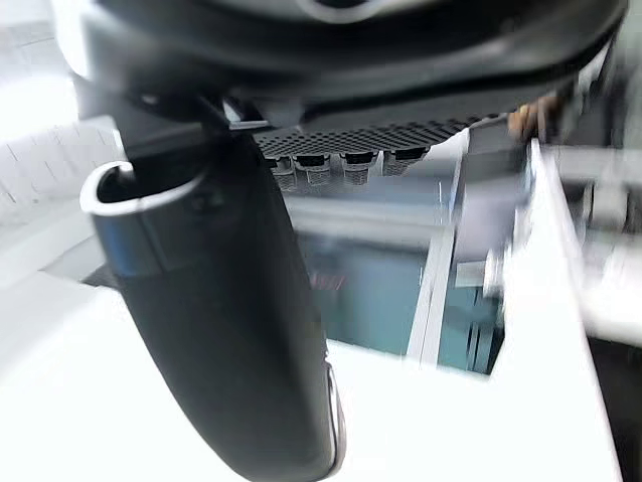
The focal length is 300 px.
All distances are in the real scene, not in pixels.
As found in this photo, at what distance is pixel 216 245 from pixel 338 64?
0.034 meters

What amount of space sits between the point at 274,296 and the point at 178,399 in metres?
0.031

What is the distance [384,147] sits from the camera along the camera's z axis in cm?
8.6

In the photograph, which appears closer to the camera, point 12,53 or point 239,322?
point 239,322

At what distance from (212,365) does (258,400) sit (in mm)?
15

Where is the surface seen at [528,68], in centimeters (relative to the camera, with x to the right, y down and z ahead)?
(3.1, -2.6, 4.5)

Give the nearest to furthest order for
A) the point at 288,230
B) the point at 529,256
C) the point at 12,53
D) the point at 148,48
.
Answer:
the point at 148,48, the point at 288,230, the point at 529,256, the point at 12,53

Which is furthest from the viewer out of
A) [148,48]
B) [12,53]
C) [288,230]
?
[12,53]

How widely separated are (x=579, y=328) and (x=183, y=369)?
664 millimetres

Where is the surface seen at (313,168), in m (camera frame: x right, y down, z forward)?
(-0.003, -0.029, 0.123)

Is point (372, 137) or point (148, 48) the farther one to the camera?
point (372, 137)

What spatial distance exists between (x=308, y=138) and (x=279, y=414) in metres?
0.068

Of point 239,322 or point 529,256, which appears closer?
point 239,322

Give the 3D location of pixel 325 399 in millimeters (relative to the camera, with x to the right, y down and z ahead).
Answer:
(1, 43, 82)

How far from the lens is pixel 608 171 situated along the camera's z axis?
104.6 cm

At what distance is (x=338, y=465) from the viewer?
99 millimetres

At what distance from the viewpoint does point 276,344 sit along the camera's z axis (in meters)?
0.063

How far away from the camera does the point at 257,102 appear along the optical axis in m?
0.052

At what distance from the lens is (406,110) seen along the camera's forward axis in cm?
5.5

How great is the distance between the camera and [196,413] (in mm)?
67

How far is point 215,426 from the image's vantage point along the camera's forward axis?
7.0 cm

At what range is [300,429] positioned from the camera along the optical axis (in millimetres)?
76
